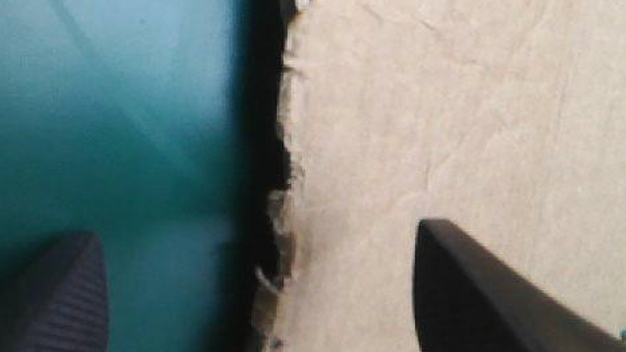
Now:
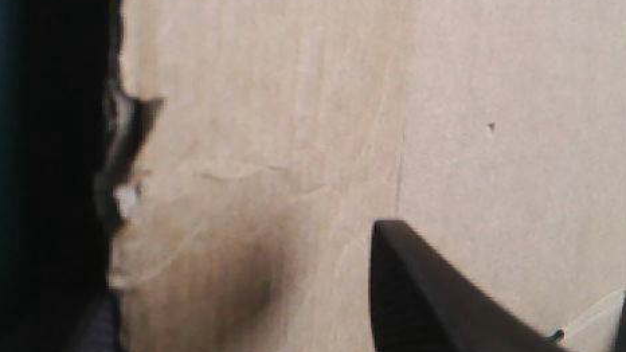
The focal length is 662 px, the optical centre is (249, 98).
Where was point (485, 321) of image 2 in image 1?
on the gripper
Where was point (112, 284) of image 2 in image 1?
on the gripper
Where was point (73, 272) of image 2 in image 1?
on the gripper
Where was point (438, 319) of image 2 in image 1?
on the gripper
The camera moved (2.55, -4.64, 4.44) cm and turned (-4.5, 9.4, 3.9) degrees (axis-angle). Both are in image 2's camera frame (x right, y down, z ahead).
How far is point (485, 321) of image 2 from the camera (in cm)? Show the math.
In image 1: it moves with the camera, so can't triangulate
Estimated depth ≈ 8.3 cm
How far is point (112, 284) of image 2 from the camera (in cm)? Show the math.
In image 1: it moves with the camera, so can't triangulate
Estimated depth ≈ 9.5 cm
